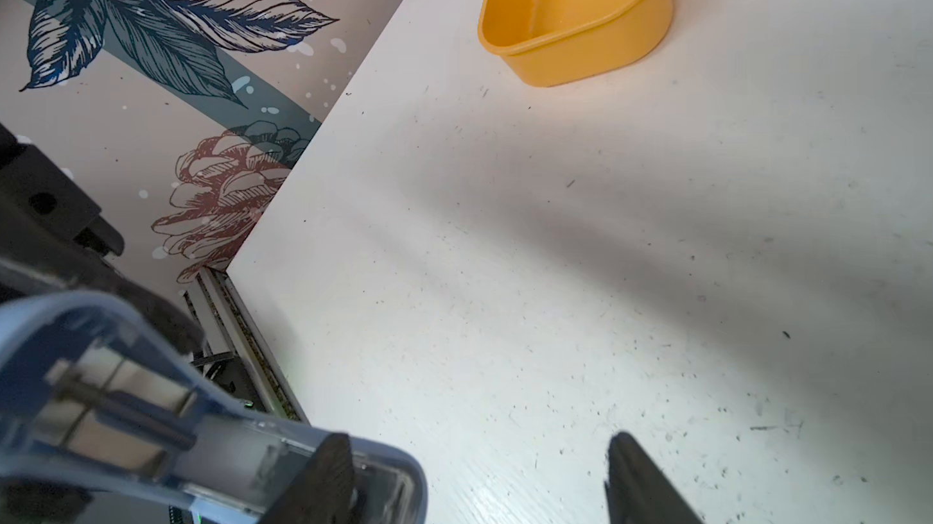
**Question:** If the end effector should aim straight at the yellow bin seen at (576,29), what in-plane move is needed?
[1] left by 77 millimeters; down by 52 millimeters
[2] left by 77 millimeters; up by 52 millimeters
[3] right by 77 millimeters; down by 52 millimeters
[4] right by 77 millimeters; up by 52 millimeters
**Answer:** [4] right by 77 millimeters; up by 52 millimeters

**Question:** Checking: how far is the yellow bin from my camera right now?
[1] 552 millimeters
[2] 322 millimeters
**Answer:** [2] 322 millimeters

